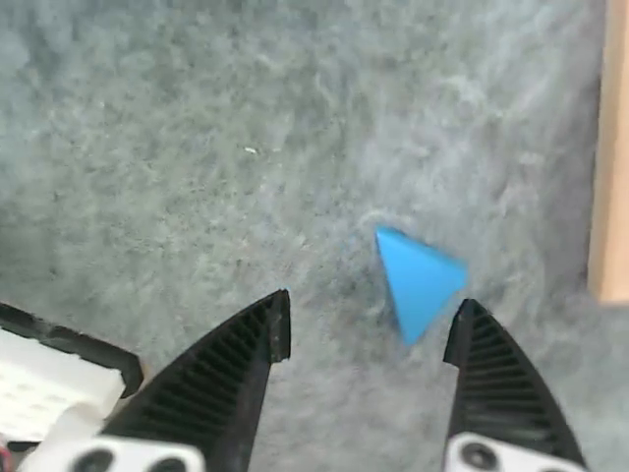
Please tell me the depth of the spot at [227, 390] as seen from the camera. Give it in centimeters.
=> Roughly 9.1 centimeters from the viewpoint.
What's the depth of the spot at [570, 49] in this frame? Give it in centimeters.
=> I'd say 11.7 centimeters.
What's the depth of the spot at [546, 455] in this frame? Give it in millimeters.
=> 76 millimeters or so.
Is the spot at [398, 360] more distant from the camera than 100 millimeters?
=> Yep.
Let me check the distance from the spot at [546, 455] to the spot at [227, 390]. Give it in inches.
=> That's roughly 2.4 inches.
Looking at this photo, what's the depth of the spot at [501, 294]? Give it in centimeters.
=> 15.1 centimeters from the camera.
